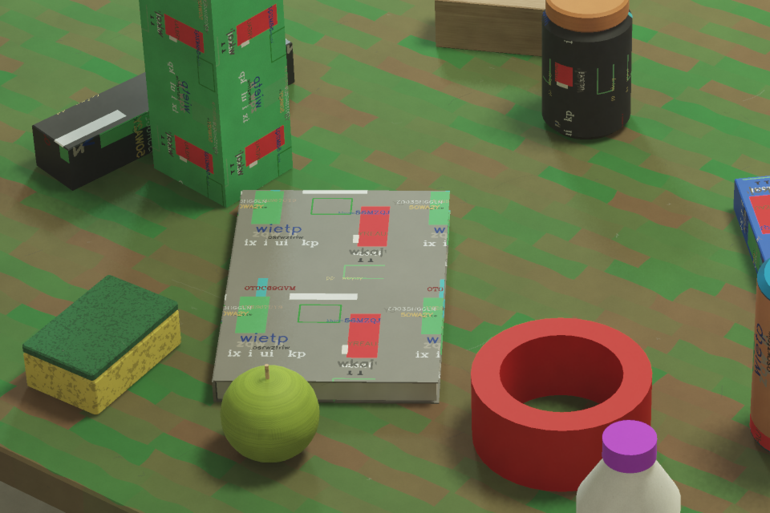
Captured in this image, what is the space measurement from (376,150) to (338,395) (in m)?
0.281

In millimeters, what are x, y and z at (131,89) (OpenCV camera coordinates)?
(-180, -118, 2189)

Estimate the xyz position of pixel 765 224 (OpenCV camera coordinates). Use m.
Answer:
(0.253, -0.022, 2.052)

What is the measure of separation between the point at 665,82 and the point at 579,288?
0.842ft

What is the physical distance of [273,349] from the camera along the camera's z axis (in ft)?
6.471

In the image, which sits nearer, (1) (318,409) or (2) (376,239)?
(1) (318,409)

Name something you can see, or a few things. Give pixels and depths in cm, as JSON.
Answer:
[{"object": "sponge", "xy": [102, 344], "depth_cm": 195.4}]

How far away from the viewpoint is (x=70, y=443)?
1.930 metres

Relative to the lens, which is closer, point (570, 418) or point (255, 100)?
point (570, 418)

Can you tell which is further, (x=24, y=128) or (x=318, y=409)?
(x=24, y=128)

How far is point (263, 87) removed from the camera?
2106 millimetres

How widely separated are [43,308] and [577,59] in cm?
40.8

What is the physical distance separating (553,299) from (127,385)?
28.7 centimetres

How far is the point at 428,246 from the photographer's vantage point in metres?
2.056

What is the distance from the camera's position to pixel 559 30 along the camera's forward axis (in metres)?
2.136

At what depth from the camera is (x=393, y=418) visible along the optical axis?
6.366 feet

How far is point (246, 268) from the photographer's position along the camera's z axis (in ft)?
6.701

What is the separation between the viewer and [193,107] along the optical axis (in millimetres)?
2100
